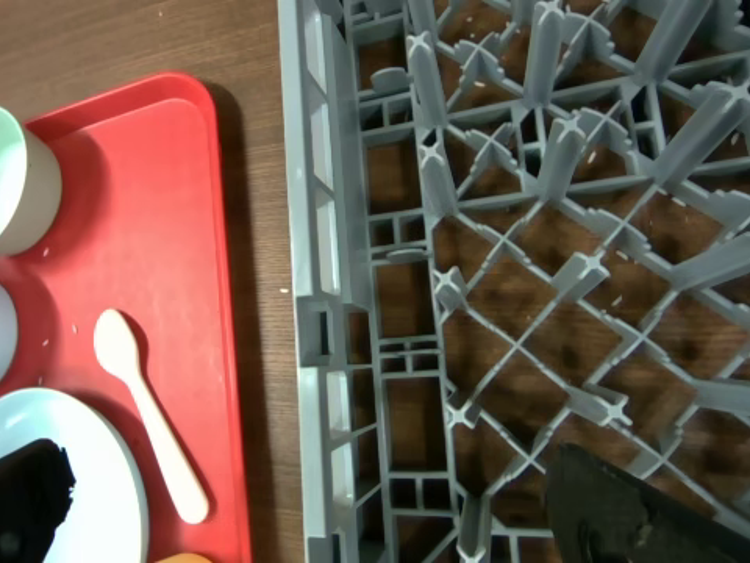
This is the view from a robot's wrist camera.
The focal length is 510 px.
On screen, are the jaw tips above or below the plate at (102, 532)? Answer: above
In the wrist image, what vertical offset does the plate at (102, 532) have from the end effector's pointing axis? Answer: down: 22.1 cm
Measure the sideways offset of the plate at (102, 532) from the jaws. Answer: left: 13.6 cm
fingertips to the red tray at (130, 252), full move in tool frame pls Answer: left: 12.8 cm, then down: 6.3 cm, then forward: 27.0 cm
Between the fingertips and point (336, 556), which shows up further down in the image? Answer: point (336, 556)
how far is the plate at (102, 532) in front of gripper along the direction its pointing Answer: 16.3 cm
